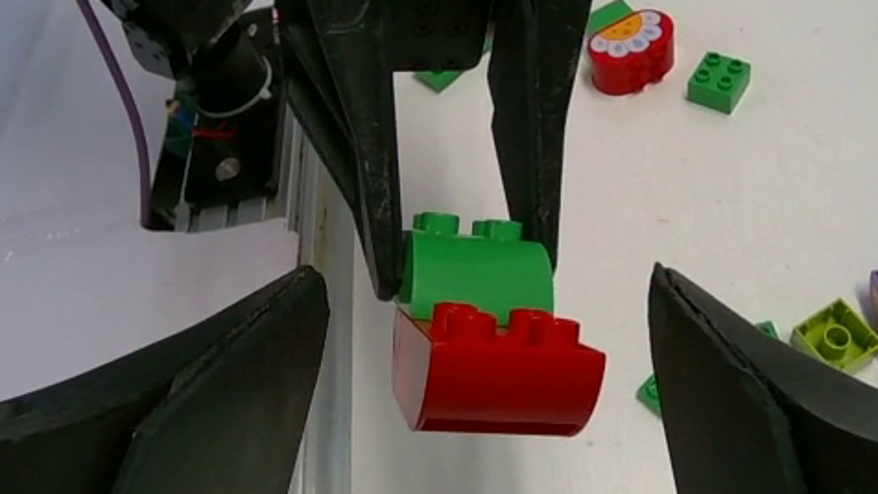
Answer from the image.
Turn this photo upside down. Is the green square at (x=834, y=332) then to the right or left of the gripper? Left.
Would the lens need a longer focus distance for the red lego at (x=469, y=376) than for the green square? No.
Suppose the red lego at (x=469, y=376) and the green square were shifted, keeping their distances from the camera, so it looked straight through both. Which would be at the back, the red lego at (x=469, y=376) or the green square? The green square.
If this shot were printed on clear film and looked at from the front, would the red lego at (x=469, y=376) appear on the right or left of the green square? Left.
